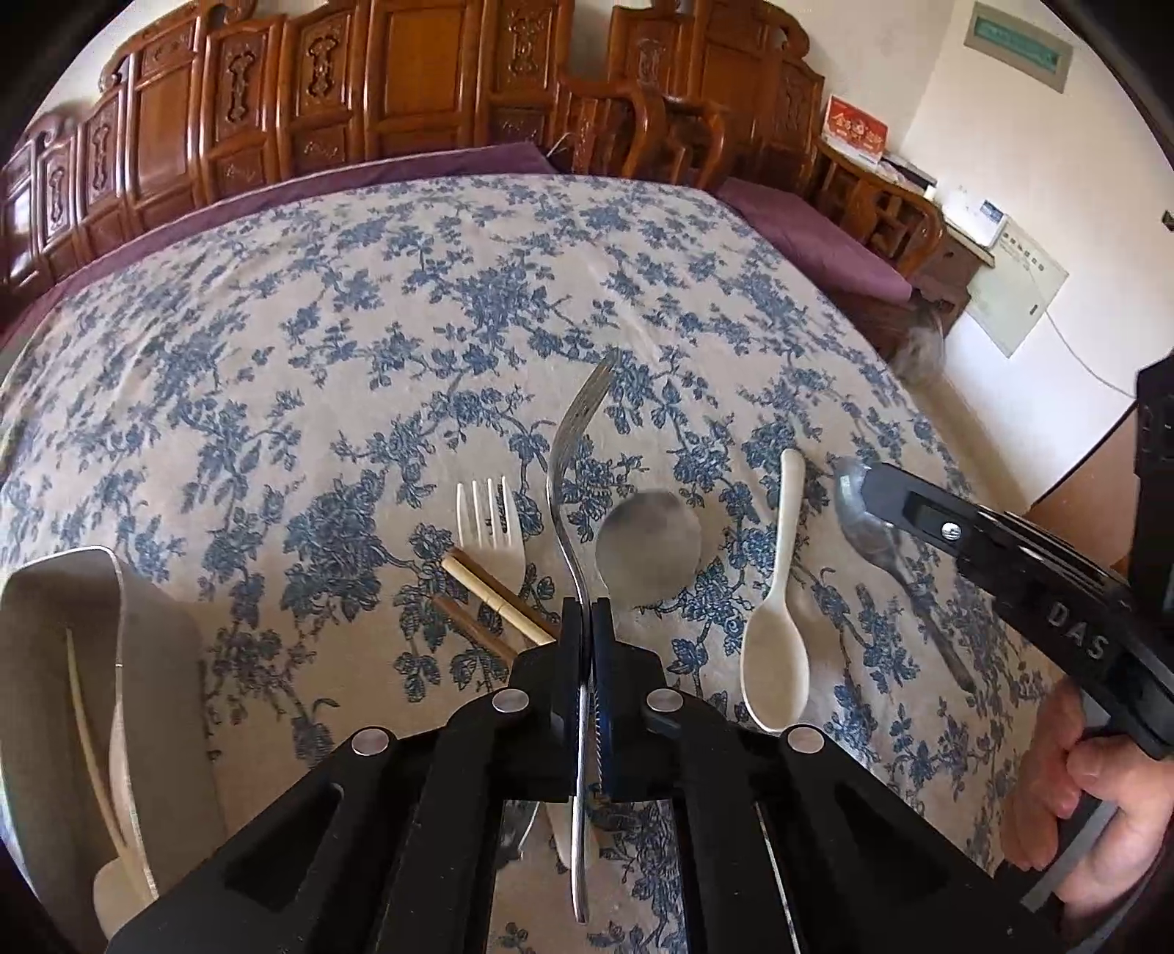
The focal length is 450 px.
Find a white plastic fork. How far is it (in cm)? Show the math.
Location: (499, 548)
Opposite edges: (458, 542), (521, 533)
Apparent size = sqrt((521 - 458)^2 + (542 - 533)^2) = 64 px
Real size ≈ 2.6 cm
Distance from the camera = focal length * real size / apparent size = 450 * 2.6 / 64 = 18.3 cm
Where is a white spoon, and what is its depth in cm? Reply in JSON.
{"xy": [776, 671], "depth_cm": 16.3}
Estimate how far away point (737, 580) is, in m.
0.192
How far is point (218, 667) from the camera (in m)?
0.129
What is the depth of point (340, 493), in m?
0.182
